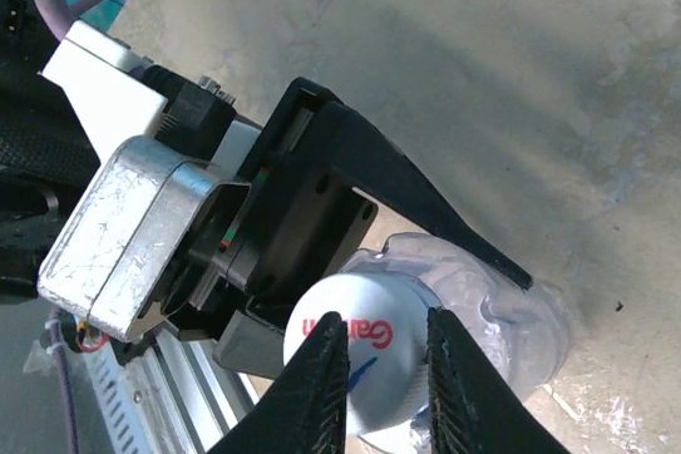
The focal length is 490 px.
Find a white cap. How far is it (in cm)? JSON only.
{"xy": [383, 307], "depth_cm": 9.7}
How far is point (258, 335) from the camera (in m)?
0.157
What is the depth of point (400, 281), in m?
0.105
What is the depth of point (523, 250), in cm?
26.7
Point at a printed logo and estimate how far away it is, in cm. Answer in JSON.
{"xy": [360, 329], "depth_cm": 9.7}
